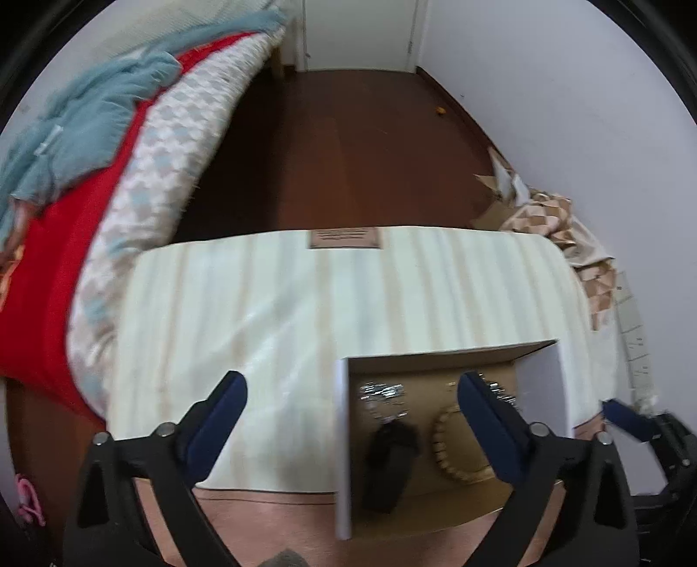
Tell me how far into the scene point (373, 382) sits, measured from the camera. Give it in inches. The depth is 8.4 in.
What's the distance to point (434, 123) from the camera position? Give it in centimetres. I'd say 117.1 cm.
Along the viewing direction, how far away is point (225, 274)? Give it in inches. Looks like 9.9 in.
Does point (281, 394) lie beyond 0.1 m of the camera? Yes.
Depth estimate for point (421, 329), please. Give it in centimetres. I'd estimate 23.8 cm.
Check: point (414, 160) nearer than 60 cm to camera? No.
